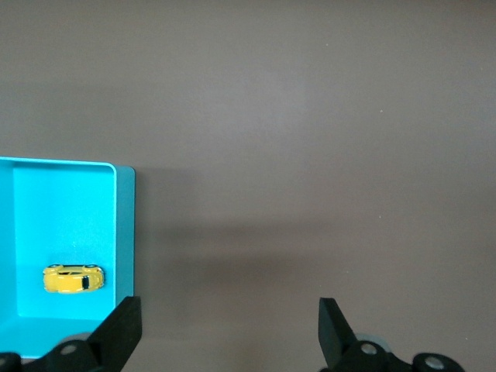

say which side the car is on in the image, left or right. left
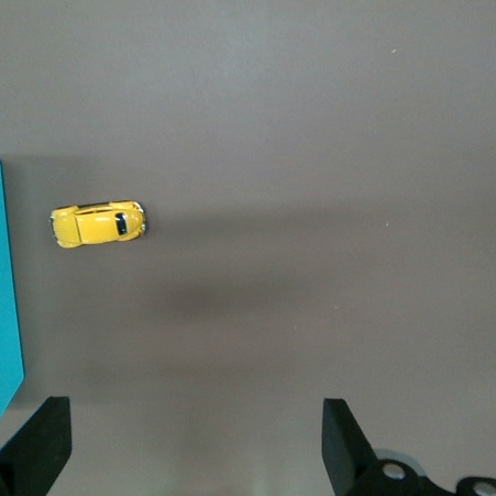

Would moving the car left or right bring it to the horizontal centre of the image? right
